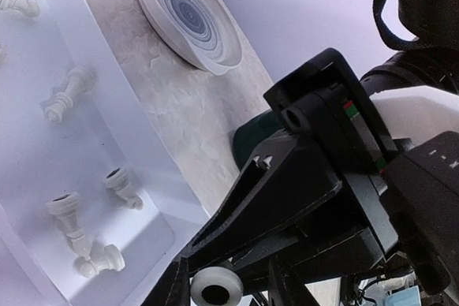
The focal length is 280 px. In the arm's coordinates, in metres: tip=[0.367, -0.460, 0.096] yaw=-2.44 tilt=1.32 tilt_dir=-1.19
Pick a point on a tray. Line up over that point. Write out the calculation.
Tray: pixel (20, 157)
Going straight down, the gripper lands at: (227, 271)
Error right in the picture ≈ -0.075 m
Error up in the picture ≈ 0.048 m
Picture right, in the arm's axes = (cos(yaw), sin(yaw)) = (cos(-2.44), sin(-2.44)) = (-0.764, -0.645)
Picture up, in the arm's axes = (-sin(yaw), cos(yaw)) = (0.645, -0.764)
Move = error right × picture right + error up × picture up = -0.075 × (-0.764, -0.645) + 0.048 × (0.645, -0.764) = (0.088, 0.012) m
New position = tip + move = (0.367, -0.460) + (0.088, 0.012) = (0.455, -0.448) m
Distance to move = √(0.088² + 0.012²) = 0.089 m
Lined up already (within 0.02 m)? 0.089 ≥ 0.02, so no
